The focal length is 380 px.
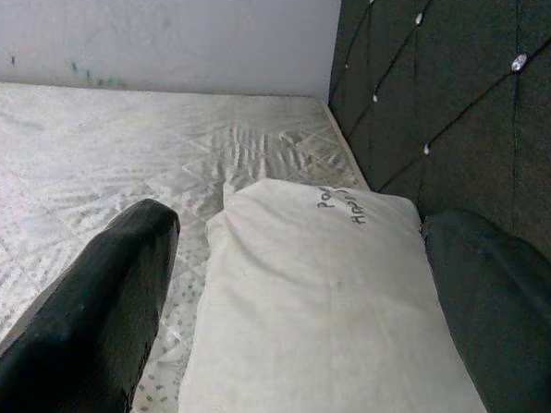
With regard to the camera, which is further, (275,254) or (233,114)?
(233,114)

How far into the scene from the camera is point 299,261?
44.2cm

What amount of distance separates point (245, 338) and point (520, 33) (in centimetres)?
45.2

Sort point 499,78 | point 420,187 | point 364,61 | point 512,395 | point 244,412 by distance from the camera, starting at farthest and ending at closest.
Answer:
point 364,61 > point 420,187 > point 499,78 > point 244,412 > point 512,395

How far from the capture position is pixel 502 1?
455 millimetres

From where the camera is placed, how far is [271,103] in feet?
4.031

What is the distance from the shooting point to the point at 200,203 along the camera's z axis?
2.583 ft

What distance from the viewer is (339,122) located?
3.708 ft

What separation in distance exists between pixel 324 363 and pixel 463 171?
13.71 inches

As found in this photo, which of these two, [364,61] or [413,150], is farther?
[364,61]

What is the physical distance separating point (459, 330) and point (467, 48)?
0.546 m

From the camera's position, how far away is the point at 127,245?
2.85 inches

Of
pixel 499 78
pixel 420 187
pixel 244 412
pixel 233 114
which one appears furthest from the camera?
pixel 233 114

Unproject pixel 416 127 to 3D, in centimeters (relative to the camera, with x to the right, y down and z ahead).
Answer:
(24.9, -13.8, 66.2)

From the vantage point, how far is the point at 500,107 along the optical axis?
1.490 ft

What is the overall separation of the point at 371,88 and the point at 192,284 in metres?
0.606

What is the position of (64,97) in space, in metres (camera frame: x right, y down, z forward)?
(-0.675, -0.349, 1.187)

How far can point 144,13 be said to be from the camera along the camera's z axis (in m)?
1.158

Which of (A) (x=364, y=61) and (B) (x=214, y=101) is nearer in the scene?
(A) (x=364, y=61)

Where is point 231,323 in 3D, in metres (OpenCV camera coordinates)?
(-0.045, 0.122, 0.389)

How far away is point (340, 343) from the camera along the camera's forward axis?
0.353 m

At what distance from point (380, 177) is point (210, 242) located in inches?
16.72

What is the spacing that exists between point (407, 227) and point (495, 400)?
48.5 centimetres
